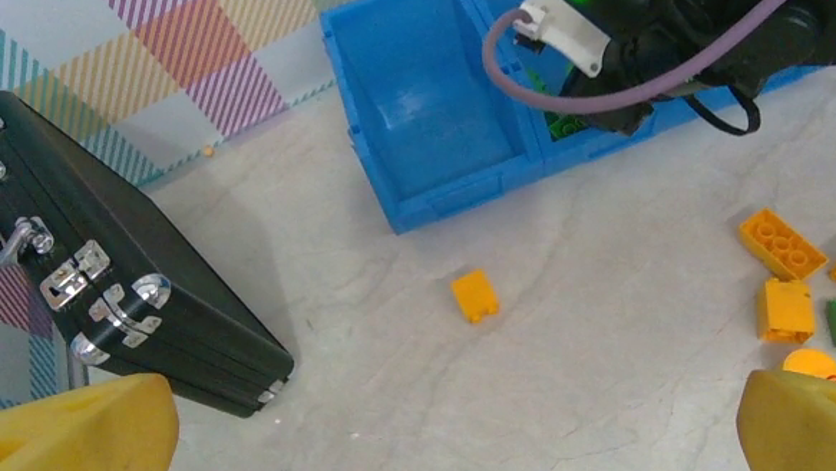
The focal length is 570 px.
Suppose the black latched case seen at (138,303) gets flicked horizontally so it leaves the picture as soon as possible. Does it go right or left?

left

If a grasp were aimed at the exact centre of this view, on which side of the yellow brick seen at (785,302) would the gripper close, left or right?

left

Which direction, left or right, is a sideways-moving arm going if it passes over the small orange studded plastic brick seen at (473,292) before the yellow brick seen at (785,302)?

right

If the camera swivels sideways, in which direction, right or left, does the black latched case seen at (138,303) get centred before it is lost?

left

